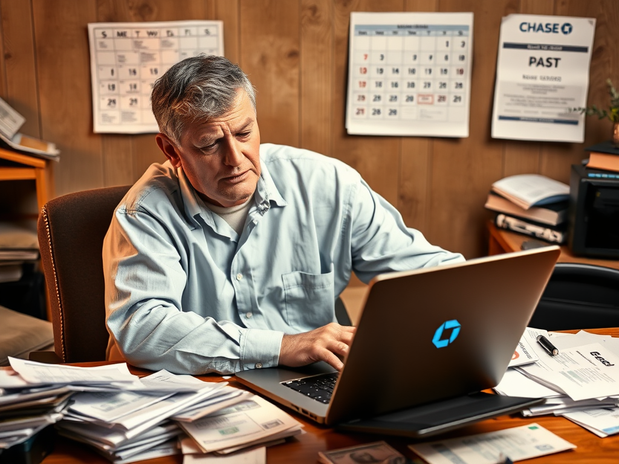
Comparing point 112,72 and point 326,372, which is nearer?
point 326,372

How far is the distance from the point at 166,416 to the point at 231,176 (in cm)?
62

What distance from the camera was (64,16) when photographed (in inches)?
92.4

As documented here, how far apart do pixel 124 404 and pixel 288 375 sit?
1.05ft

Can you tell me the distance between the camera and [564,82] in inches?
94.2

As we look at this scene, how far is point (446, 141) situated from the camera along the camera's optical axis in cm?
247

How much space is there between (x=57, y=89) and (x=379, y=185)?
1.29 meters

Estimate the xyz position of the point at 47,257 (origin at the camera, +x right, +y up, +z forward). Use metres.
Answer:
(-0.63, -0.06, 1.52)

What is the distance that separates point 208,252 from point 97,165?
1.21 metres

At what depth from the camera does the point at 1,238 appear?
2.26 meters

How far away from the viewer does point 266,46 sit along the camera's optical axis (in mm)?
2395

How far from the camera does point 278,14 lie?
7.78 feet

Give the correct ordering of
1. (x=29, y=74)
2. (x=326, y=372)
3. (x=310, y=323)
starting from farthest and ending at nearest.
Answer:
(x=29, y=74) > (x=310, y=323) > (x=326, y=372)

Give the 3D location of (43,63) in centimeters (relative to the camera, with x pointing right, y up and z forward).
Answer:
(-100, 63, 237)

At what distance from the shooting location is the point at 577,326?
175 cm

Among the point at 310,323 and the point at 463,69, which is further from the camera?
the point at 463,69

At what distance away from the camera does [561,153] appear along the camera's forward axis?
8.08 feet

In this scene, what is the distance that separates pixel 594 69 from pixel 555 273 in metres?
1.07

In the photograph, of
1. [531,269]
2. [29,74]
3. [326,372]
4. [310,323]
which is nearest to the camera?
[531,269]

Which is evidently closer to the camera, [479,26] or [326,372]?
[326,372]

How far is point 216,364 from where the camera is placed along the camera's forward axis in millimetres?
1193

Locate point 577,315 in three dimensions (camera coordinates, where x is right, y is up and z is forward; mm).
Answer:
(732, -227, 1728)

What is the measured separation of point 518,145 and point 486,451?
1789mm
